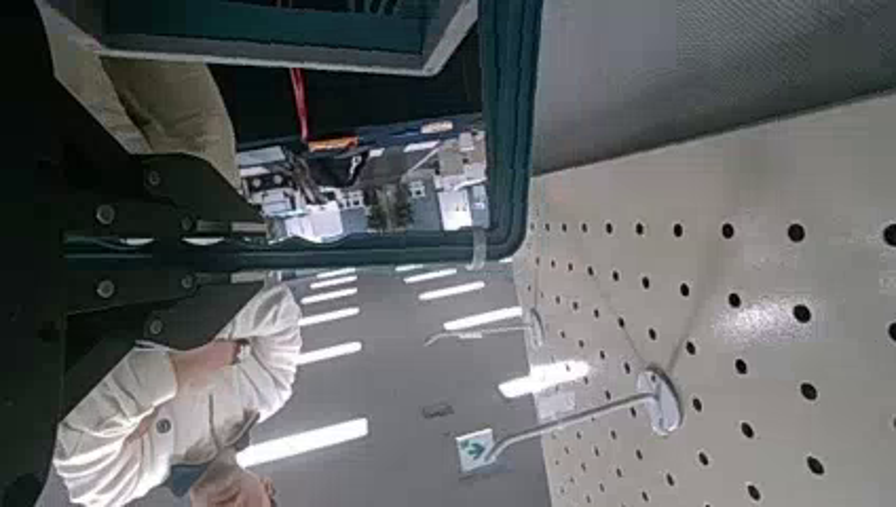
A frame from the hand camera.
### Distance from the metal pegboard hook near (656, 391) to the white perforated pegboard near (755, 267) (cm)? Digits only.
10.1

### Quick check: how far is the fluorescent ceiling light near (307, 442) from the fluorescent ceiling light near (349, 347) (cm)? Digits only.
111.2

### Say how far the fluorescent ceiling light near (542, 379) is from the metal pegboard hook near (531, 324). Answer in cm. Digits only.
5.5

